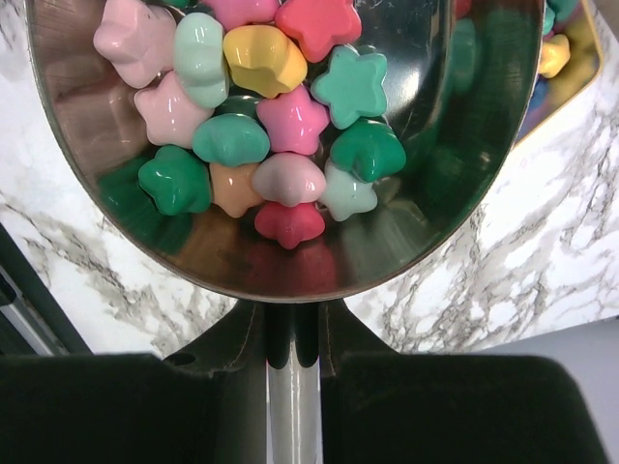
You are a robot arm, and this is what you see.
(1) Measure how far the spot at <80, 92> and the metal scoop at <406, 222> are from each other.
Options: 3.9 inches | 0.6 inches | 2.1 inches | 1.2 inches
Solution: 3.9 inches
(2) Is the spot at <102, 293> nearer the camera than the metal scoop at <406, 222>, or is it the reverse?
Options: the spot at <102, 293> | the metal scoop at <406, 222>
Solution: the metal scoop at <406, 222>
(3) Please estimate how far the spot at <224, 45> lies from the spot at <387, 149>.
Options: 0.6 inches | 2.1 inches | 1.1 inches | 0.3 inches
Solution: 2.1 inches
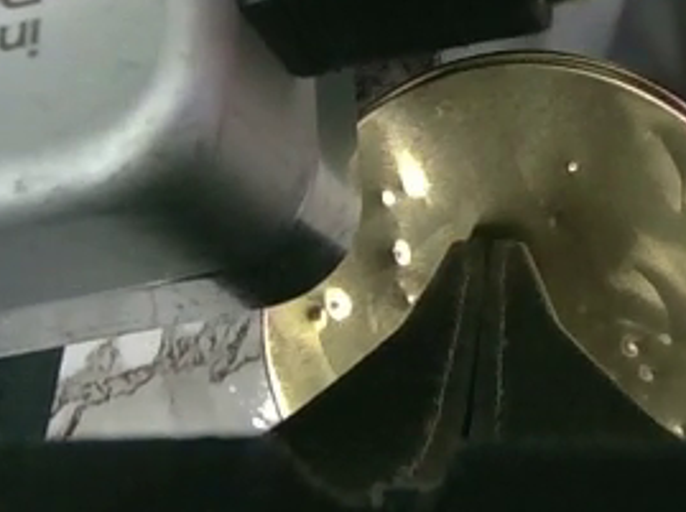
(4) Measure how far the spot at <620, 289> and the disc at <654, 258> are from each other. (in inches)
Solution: 0.3 inches
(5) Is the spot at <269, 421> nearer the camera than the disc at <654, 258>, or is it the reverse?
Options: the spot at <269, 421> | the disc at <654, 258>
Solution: the disc at <654, 258>
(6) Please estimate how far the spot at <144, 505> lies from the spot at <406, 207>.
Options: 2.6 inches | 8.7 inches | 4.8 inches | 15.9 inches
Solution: 4.8 inches
